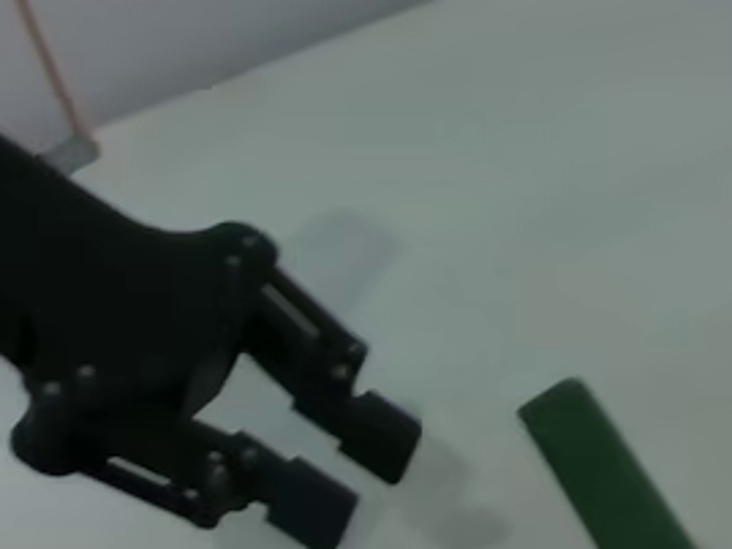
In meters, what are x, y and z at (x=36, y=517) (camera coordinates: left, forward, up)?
(0.103, 0.519, -0.077)

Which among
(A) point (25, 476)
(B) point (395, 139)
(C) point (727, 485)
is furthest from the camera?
(B) point (395, 139)

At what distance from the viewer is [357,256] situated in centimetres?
59.6

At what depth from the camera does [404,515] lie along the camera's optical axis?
46.9 centimetres

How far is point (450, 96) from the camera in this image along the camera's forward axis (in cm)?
68.4

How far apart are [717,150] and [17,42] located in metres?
0.320

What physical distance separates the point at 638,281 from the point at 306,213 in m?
0.151

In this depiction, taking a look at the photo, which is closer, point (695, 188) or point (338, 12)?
point (695, 188)

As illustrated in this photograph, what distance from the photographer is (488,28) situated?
0.732 metres

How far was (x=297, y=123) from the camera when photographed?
70.0cm

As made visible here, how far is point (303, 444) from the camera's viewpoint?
512mm

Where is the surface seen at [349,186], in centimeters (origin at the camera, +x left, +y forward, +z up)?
(0.6, 64.3, 3.4)

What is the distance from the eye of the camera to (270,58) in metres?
0.780

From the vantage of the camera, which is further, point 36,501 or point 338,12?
point 338,12

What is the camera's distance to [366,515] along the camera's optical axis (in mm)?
473

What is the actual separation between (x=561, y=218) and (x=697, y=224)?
51 millimetres

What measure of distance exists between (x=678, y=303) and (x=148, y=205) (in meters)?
0.244

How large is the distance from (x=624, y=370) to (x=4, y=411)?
22.1 centimetres

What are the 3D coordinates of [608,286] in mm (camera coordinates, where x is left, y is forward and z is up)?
(-79, 538, -4)

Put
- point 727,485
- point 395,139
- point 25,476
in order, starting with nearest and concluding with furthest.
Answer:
1. point 727,485
2. point 25,476
3. point 395,139

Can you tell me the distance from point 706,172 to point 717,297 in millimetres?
79

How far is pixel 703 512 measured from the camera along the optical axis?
0.435 m
